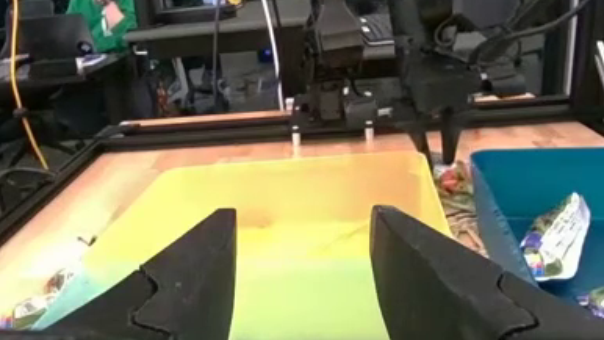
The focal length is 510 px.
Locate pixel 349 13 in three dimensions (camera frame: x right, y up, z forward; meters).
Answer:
(0.064, 0.215, 0.693)

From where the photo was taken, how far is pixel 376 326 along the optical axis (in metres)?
0.330

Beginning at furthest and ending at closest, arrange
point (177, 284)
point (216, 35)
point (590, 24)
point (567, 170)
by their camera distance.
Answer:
point (216, 35), point (590, 24), point (567, 170), point (177, 284)

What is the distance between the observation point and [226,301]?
3.47 inches

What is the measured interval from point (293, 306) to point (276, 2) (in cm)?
95.0

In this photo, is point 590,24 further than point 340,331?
Yes

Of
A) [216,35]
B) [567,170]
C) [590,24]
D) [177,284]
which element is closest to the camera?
[177,284]

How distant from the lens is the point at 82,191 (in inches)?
24.99

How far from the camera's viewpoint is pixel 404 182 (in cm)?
48.1

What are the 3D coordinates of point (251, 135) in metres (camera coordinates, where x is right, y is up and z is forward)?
(-0.080, 0.054, 0.781)

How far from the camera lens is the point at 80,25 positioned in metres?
2.002

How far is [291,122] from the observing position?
77.9 centimetres

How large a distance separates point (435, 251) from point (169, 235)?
0.413 metres

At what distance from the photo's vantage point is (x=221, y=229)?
0.090 m

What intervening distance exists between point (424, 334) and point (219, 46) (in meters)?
1.042

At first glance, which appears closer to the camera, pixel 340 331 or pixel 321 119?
pixel 340 331

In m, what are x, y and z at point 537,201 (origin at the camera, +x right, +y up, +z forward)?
(0.212, -0.028, 0.478)

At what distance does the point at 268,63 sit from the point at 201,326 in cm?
106.0

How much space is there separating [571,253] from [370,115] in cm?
24.3

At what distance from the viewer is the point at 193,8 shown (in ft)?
3.898

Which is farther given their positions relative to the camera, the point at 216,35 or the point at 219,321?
the point at 216,35

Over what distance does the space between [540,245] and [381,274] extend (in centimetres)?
33.4

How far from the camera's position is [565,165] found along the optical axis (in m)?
0.466
